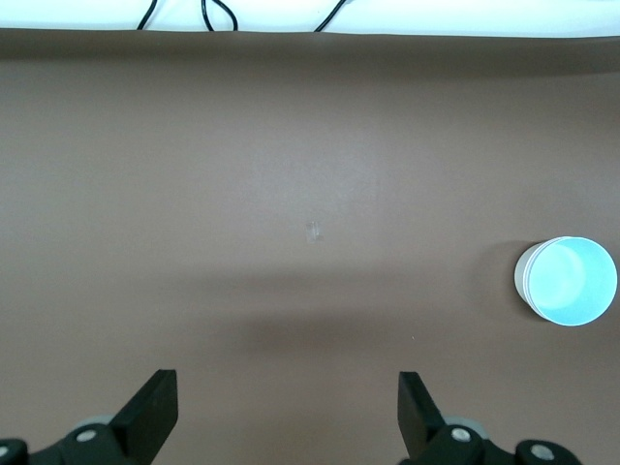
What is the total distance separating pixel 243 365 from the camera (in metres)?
0.548

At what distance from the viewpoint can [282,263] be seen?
0.541m

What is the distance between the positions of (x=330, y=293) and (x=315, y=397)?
0.517ft

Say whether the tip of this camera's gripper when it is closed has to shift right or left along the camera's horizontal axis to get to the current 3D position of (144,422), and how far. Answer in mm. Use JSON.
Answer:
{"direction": "left", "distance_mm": 44}

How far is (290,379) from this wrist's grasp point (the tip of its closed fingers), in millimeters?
413

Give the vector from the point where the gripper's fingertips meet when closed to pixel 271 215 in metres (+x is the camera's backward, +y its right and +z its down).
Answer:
(-0.373, -0.049, -0.092)

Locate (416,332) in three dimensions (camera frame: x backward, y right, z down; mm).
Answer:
(-548, 151, 141)

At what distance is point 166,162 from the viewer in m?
0.531

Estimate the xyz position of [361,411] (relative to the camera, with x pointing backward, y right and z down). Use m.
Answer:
(-0.553, 0.072, 0.258)

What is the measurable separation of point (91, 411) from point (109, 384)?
5.0cm

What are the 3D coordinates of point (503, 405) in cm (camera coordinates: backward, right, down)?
(-55.5, 28.4, 25.2)

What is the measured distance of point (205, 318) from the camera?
54.4cm

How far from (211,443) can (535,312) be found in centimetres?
51.6

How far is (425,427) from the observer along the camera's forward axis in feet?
0.370

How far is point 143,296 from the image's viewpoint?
1.775 feet

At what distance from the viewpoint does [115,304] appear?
54.1 cm

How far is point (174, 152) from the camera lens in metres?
0.530

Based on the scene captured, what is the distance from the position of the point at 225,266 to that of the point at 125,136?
233 mm

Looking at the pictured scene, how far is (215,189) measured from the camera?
1.751 ft

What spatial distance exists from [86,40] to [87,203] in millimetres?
229

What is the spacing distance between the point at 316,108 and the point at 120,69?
28.1cm

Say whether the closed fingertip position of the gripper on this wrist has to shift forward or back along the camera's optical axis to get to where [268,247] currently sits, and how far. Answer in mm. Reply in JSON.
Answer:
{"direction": "forward", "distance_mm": 375}
